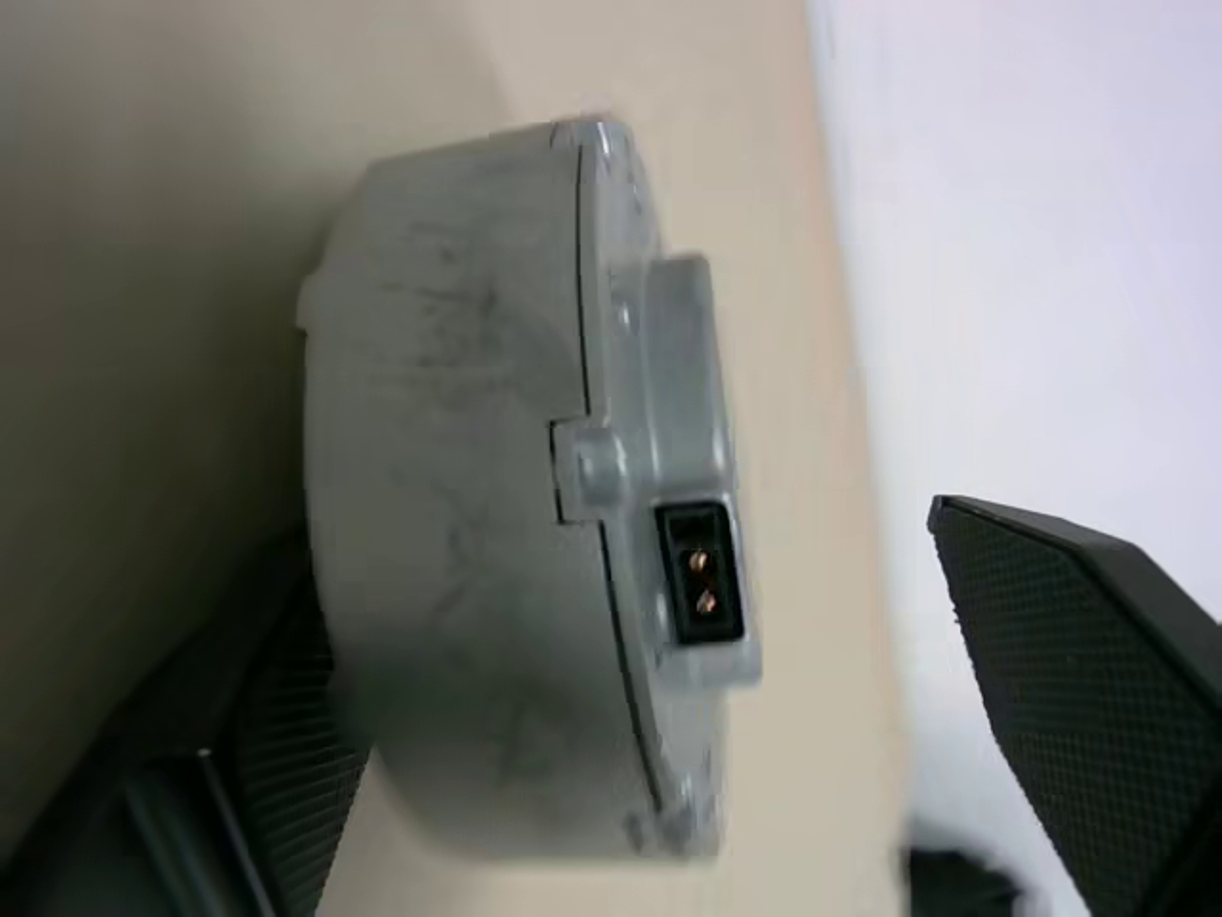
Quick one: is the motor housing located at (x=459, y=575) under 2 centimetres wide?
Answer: no
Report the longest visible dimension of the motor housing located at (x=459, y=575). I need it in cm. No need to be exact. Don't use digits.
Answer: seven centimetres
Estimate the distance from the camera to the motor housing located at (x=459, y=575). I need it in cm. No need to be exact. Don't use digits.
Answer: six centimetres
